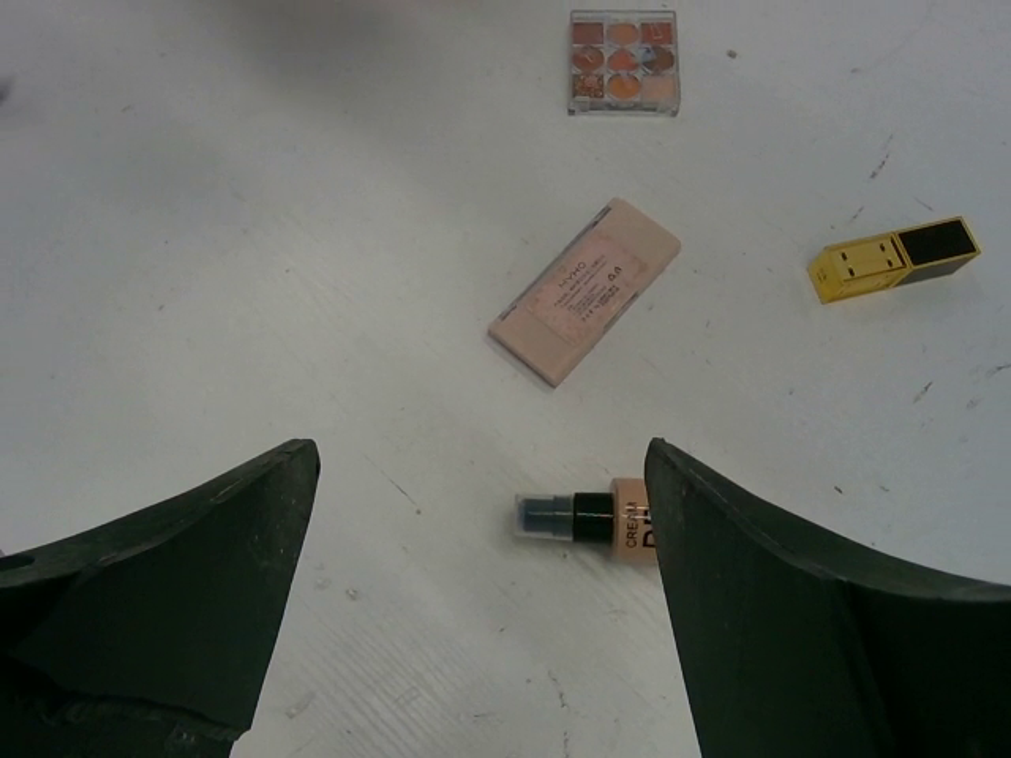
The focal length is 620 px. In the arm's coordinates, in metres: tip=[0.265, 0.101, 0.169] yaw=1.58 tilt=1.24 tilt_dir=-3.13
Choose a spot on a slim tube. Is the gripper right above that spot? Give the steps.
Slim tube: at (594, 518)
Spot straight below the gripper: (500, 536)
Error right in the image: about 0.042 m
Error up in the image: about 0.005 m
Image right, in the arm's axes = (cos(yaw), sin(yaw)) = (cos(1.58), sin(1.58)) = (-0.009, 1.000)
Image up, in the arm's axes = (-sin(yaw), cos(yaw)) = (-1.000, -0.009)
Move = error right * image right + error up * image up = 0.042 * (-0.009, 1.000) + 0.005 * (-1.000, -0.009) = (-0.005, 0.042) m
New position = tip + move = (0.265, 0.101) + (-0.005, 0.042) = (0.260, 0.143) m
Distance to move = sqrt((-0.005)^2 + 0.042^2) = 0.042 m
Lined up (within 0.02 m)? 0.042 >= 0.02, so no
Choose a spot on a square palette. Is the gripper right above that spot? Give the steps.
Square palette: at (624, 60)
Spot straight below the gripper: (500, 536)
Error right in the image: about 0.075 m
Error up in the image: about 0.278 m
Image right, in the arm's axes = (cos(yaw), sin(yaw)) = (cos(1.58), sin(1.58)) = (-0.009, 1.000)
Image up, in the arm's axes = (-sin(yaw), cos(yaw)) = (-1.000, -0.009)
Move = error right * image right + error up * image up = 0.075 * (-0.009, 1.000) + 0.278 * (-1.000, -0.009) = (-0.279, 0.072) m
New position = tip + move = (0.265, 0.101) + (-0.279, 0.072) = (-0.014, 0.173) m
Distance to move = sqrt((-0.279)^2 + 0.072^2) = 0.288 m
Lined up (within 0.02 m)? 0.288 >= 0.02, so no
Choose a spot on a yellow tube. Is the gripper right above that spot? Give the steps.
Yellow tube: at (893, 258)
Spot straight below the gripper: (500, 536)
Error right in the image: about 0.197 m
Error up in the image: about 0.132 m
Image right, in the arm's axes = (cos(yaw), sin(yaw)) = (cos(1.58), sin(1.58)) = (-0.009, 1.000)
Image up, in the arm's axes = (-sin(yaw), cos(yaw)) = (-1.000, -0.009)
Move = error right * image right + error up * image up = 0.197 * (-0.009, 1.000) + 0.132 * (-1.000, -0.009) = (-0.134, 0.196) m
New position = tip + move = (0.265, 0.101) + (-0.134, 0.196) = (0.131, 0.297) m
Distance to move = sqrt((-0.134)^2 + 0.196^2) = 0.237 m
Lined up (within 0.02 m)? 0.237 >= 0.02, so no
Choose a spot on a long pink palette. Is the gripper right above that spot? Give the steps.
Long pink palette: at (585, 291)
Spot straight below the gripper: (500, 536)
Error right in the image: about 0.044 m
Error up in the image: about 0.123 m
Image right, in the arm's axes = (cos(yaw), sin(yaw)) = (cos(1.58), sin(1.58)) = (-0.009, 1.000)
Image up, in the arm's axes = (-sin(yaw), cos(yaw)) = (-1.000, -0.009)
Move = error right * image right + error up * image up = 0.044 * (-0.009, 1.000) + 0.123 * (-1.000, -0.009) = (-0.123, 0.043) m
New position = tip + move = (0.265, 0.101) + (-0.123, 0.043) = (0.142, 0.144) m
Distance to move = sqrt((-0.123)^2 + 0.043^2) = 0.130 m
Lined up (within 0.02 m)? 0.130 >= 0.02, so no
